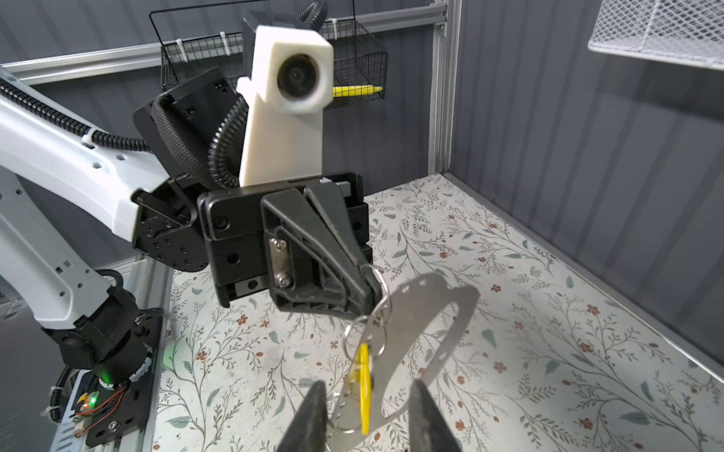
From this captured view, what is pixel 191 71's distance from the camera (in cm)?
57.3

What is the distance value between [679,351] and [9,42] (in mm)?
1094

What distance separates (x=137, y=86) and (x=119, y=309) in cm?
38.8

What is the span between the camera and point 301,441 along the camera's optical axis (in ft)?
0.228

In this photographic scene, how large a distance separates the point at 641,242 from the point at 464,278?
27.8 centimetres

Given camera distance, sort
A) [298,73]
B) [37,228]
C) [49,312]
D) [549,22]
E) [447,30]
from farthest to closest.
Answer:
[447,30], [549,22], [49,312], [37,228], [298,73]

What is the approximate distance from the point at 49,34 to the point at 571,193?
36.51 inches

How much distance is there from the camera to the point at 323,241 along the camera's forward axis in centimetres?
14.2

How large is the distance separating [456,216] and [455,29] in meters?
0.414

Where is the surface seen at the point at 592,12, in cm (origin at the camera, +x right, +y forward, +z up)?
(34.7, 44.7, 30.0)

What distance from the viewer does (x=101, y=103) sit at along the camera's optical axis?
1.854 feet

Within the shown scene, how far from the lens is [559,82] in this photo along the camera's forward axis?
20.62 inches

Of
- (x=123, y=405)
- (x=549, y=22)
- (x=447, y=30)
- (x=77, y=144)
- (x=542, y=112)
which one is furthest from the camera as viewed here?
(x=447, y=30)

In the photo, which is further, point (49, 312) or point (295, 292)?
point (49, 312)

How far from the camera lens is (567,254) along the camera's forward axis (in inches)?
24.11

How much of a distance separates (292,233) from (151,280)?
2.156ft

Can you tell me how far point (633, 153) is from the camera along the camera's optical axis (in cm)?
45.0

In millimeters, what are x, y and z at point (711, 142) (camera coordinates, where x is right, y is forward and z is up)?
(434, 368, 97)

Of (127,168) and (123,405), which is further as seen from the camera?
(123,405)

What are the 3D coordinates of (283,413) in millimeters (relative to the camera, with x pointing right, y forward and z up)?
(-106, 421, -240)

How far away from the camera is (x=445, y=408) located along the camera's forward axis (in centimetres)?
40.2

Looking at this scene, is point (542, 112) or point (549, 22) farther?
point (542, 112)

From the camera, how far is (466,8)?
670mm
